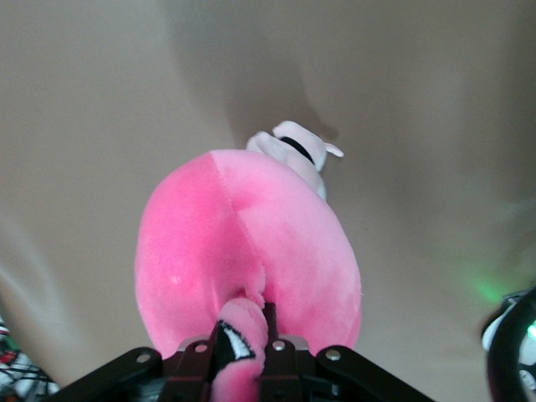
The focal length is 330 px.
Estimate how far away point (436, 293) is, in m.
0.69
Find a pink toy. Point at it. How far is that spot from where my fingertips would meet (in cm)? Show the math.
Where the fingertips would meet: at (248, 320), depth ≈ 16.4 cm
Pink toy: at (239, 236), depth ≈ 17.2 cm
Ahead = object depth - fingertip depth = 17.2 - 16.4 = 0.8 cm
Right of the fingertips ≈ -0.6 cm
Down from the fingertips ≈ -4.2 cm
Straight-line distance = √(ahead² + right² + down²) = √(0.8² + (-0.6)² + (-4.2)²) = 4.3 cm
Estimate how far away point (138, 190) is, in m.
0.51
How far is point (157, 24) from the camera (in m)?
0.42
